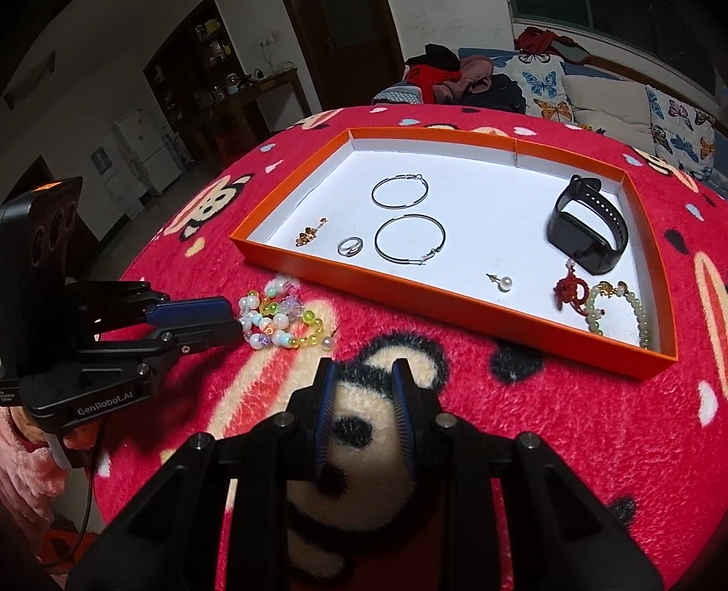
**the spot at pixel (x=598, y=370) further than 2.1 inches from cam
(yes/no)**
Yes.

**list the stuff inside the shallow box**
two hoops, a ring, a gold-colored piece, a pearl stud, a black wristband, a green beaded bracelet with a red cord piece

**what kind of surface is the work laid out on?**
It's a table covered with a fuzzy red cloth with a cartoon print.

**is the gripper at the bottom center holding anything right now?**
No, its jaws are open and empty.

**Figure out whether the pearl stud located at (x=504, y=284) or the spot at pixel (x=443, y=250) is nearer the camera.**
Looking at the spot at pixel (x=443, y=250) and the pearl stud located at (x=504, y=284), what sits nearer the lens is the pearl stud located at (x=504, y=284).

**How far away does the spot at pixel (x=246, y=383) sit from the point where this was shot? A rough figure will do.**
The z-distance from the camera to the spot at pixel (x=246, y=383) is 6 inches.

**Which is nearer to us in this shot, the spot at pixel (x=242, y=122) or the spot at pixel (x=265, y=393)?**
Of the spot at pixel (x=242, y=122) and the spot at pixel (x=265, y=393), nearest the camera position is the spot at pixel (x=265, y=393).

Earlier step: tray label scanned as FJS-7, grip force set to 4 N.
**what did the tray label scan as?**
The tray label scanned as FJS-7.

